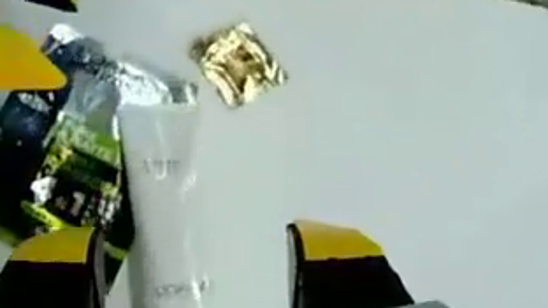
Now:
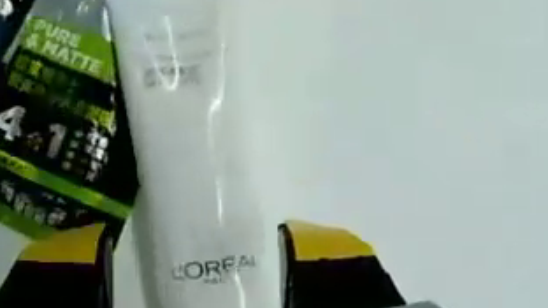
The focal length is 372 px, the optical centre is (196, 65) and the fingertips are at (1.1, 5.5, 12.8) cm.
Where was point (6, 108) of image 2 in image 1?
[42, 178]
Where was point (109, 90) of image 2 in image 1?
[116, 172]
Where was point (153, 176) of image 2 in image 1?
[145, 231]
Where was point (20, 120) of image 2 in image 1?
[52, 187]
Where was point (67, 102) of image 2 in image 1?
[86, 178]
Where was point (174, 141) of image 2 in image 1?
[160, 210]
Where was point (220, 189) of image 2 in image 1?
[189, 239]
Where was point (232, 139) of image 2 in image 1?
[200, 216]
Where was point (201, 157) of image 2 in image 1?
[178, 222]
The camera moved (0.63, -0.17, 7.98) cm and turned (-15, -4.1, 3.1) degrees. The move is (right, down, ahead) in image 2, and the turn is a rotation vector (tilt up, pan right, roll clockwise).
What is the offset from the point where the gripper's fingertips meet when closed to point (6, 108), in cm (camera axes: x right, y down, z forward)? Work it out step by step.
Same point in image 1: (42, 178)
Lens distortion: significant, but it mostly cancels in the depth
Corrected for the turn = (42, 178) rotated by (15, 4.1, -3.1) degrees = (82, 83)
Parallax in x = 82 − 6 = 76 px
Pixels from centre = 82 − 196 = -114 px
Depth = (focal length × move right − pixels from centre × move ahead) / parallax = (372 × 0.63 − (-114) × 7.98) / 76 = (234.36 − (-909.72)) / 76 = 1144.08 / 76 = 15.1 cm
Right of the camera ≈ -8.6 cm
Down from the camera ≈ 1.9 cm
From the fingertips = (right, down, depth) − fingertips = (-8.6, 1.9, 15.1) − (1.1, 5.5, 12.8) = (-9.7, -3.6, 2.3) cm
If I closed now, would that point be between the fingertips? no
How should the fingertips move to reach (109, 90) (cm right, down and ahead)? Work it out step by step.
Same point in image 1: (116, 172)
Lens distortion: small
Corrected for the turn = (116, 172) rotated by (15, 4.1, -3.1) degrees = (149, 74)
Parallax in x = 149 − 109 = 40 px
Pixels from centre = 149 − 196 = -47 px
Depth = (focal length × move right − pixels from centre × move ahead) / parallax = (372 × 0.63 − (-47) × 7.98) / 40 = (234.36 − (-375.06)) / 40 = 609.42 / 40 = 15.2 cm
Right of the camera = (x − centre x) × depth / focal length = (109 − 196) × 15.2 / 372 = -3.6 cm
Down from the camera = (y − centre y) × depth / focal length = (90 − 65) × 15.2 / 372 = 1.0 cm
From the fingertips = (right, down, depth) − fingertips = (-3.6, 1.0, 15.2) − (1.1, 5.5, 12.8) = (-4.7, -4.5, 2.4) cm
If I closed now, would that point be between the fingertips? no
